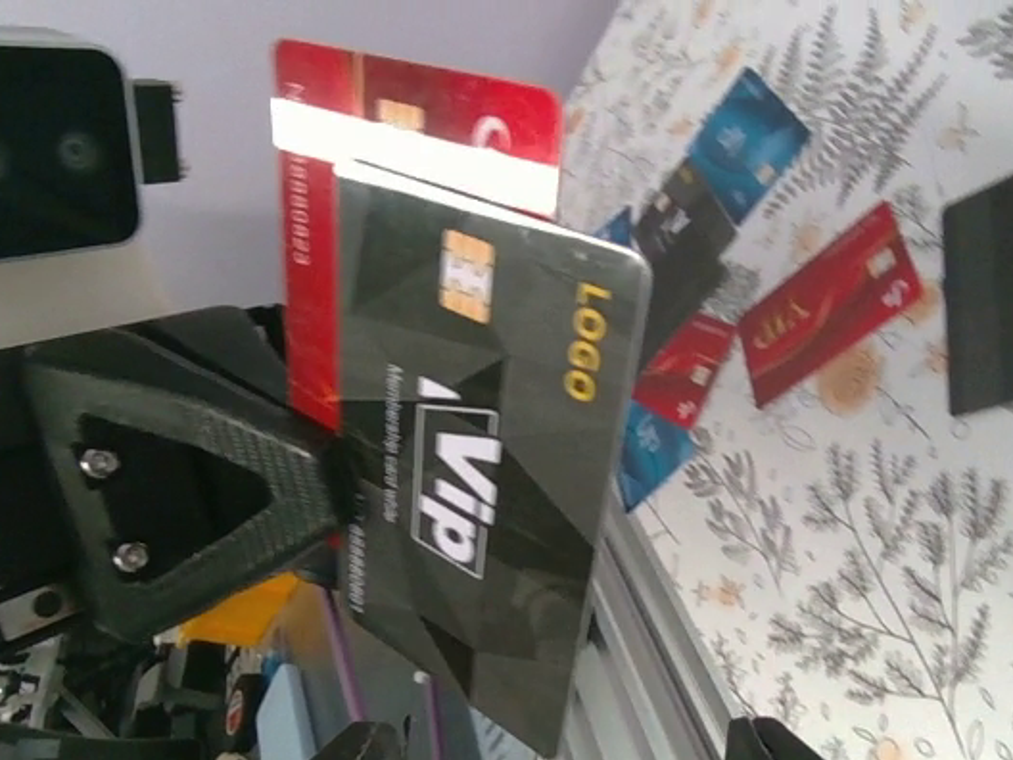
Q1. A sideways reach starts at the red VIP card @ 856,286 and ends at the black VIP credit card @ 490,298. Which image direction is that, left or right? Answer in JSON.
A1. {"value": "left"}

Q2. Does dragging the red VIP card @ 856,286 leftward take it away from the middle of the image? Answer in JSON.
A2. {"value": "no"}

